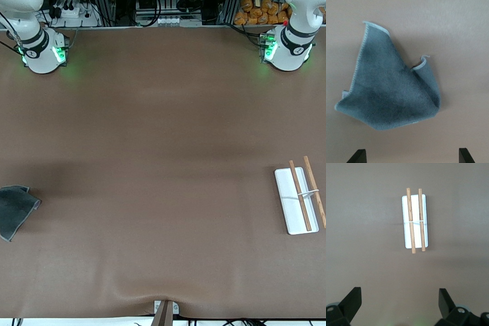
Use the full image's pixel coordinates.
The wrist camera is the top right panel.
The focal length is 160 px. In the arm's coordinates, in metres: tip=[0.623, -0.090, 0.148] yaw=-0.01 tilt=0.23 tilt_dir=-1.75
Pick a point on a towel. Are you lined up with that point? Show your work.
Towel: pixel (391, 96)
Spot straight below the gripper: (420, 99)
Error right in the picture ≈ -0.057 m
Error up in the picture ≈ 0.002 m
Picture right, in the arm's axes = (cos(yaw), sin(yaw)) = (cos(-0.01), sin(-0.01)) = (1.000, -0.010)
Picture up, in the arm's axes = (-sin(yaw), cos(yaw)) = (0.010, 1.000)
Move = error right · picture right + error up · picture up = -0.057 · (1.000, -0.010) + 0.002 · (0.010, 1.000) = (-0.057, 0.003) m
New position = tip + move = (0.623, -0.090) + (-0.057, 0.003) = (0.566, -0.087) m
Distance to move = √((-0.057)² + 0.003²) = 0.057 m
Lined up (within 0.02 m)? 0.057 ≥ 0.02, so no
